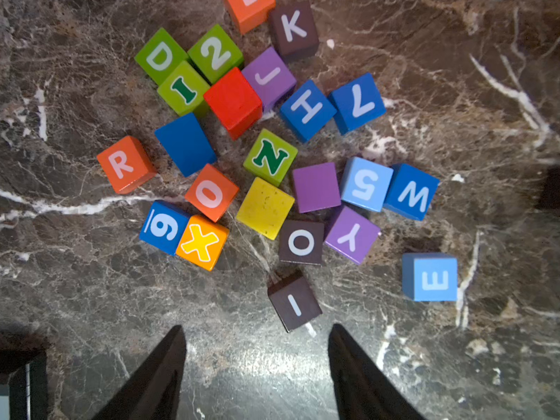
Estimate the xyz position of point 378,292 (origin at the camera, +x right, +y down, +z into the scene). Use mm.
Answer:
(75, 59, 193)

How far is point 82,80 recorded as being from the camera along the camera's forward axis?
16.9cm

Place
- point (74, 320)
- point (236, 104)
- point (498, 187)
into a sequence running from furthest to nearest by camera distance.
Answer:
point (498, 187) → point (74, 320) → point (236, 104)

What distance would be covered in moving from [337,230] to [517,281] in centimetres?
14.7

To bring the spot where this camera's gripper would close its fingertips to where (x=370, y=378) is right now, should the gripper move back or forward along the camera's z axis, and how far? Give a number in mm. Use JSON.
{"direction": "back", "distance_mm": 25}

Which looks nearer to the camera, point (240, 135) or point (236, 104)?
point (236, 104)

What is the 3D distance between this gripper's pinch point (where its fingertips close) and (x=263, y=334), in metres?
0.102

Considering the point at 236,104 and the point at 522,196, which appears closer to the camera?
the point at 236,104

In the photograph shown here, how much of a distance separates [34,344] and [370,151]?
306 millimetres

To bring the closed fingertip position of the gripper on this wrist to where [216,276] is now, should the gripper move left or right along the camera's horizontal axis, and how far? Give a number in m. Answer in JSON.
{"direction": "left", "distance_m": 0.041}

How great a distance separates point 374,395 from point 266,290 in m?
0.126

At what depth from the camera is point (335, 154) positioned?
0.186 metres

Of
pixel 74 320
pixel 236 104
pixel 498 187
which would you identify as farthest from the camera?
pixel 498 187

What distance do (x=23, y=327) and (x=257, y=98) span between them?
252mm

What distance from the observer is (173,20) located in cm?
17.3

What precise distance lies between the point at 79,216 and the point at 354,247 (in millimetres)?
213

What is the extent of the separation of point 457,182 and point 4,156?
35.8cm

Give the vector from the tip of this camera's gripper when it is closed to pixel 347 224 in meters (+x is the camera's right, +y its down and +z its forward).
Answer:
(0.057, -0.039, 0.077)

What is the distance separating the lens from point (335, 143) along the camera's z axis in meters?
0.186

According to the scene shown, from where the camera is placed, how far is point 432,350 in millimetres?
198

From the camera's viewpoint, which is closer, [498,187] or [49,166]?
[49,166]

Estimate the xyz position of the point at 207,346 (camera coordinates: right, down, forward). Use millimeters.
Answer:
(-58, 102, 185)

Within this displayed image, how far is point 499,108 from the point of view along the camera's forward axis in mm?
194

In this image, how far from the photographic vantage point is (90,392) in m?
0.179

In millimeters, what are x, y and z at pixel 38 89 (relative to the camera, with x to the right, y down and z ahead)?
(-194, -91, 167)

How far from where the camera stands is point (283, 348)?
0.189m

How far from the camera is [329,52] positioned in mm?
183
